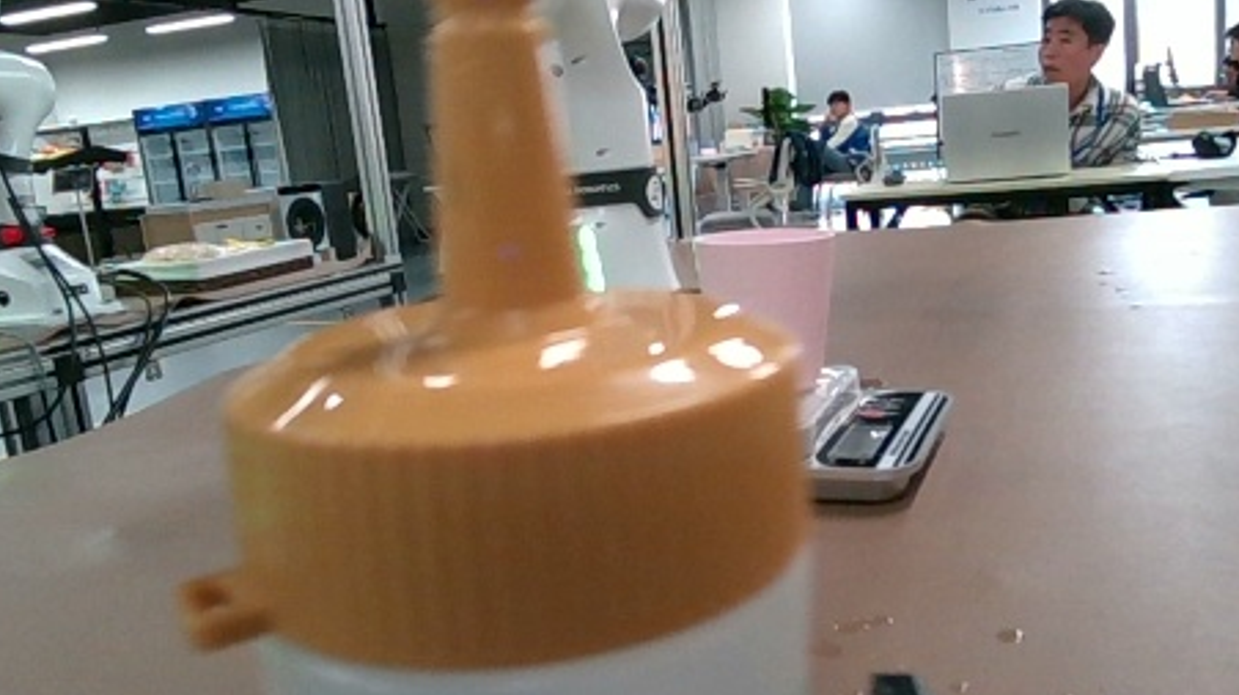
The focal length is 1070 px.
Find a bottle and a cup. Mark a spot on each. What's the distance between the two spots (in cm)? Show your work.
Bottle: at (517, 586), depth ≈ 7.9 cm
Cup: at (776, 270), depth ≈ 54.4 cm
Gap across the image ≈ 6.4 cm
Depth gap = 54.4 - 7.9 = 46.5 cm
Straight-line distance = √(gap across the image² + depth gap²) = √(6.4² + 46.5²) = 46.9 cm
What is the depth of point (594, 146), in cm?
111.5
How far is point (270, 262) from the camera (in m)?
1.949
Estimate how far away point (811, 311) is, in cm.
56.2
